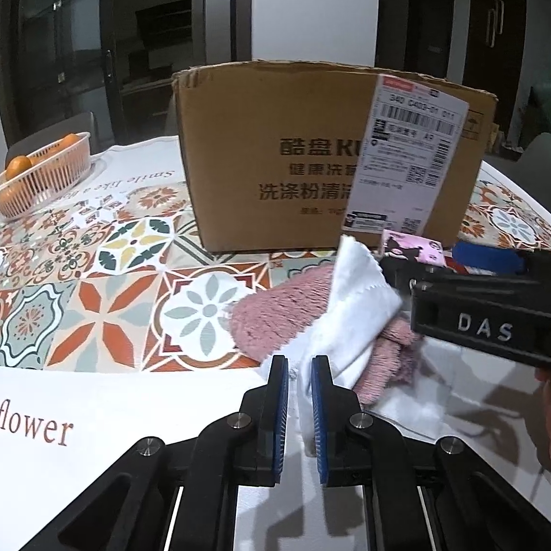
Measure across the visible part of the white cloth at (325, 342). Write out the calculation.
Real span ≈ 3.3 cm
Opposite edges: (304, 330), (365, 366)
Span in the image = sqrt((365 - 304)^2 + (366 - 330)^2) = 71 px
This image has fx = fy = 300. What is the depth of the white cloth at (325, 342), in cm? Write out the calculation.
Distance = focal length * real span / span in the image = 300 * 3.3 / 71 = 13.9 cm
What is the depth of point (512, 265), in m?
0.15
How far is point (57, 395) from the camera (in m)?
0.14
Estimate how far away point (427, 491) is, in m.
0.06
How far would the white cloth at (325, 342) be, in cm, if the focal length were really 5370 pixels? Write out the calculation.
Distance = focal length * real span / span in the image = 5370 * 3.3 / 71 = 249.6 cm
